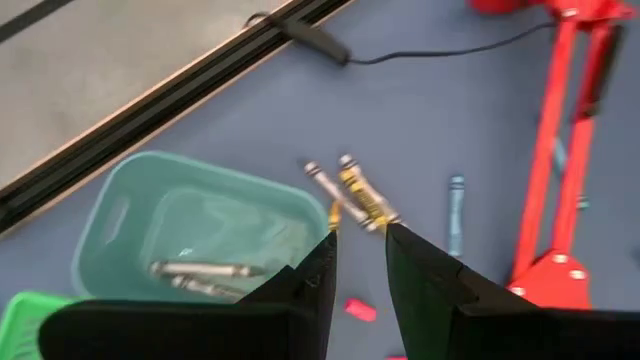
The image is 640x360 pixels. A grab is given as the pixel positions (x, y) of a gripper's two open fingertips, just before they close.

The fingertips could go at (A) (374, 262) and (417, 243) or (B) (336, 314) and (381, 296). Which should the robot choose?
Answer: B

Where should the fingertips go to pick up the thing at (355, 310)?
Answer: [[351, 328], [369, 289]]

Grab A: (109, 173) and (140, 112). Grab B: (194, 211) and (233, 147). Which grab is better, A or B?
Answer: B

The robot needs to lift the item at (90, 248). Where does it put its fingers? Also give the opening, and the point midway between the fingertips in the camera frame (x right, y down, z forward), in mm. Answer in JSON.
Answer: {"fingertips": [[201, 310], [222, 247]], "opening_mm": 51, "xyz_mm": [-89, 76, 258]}

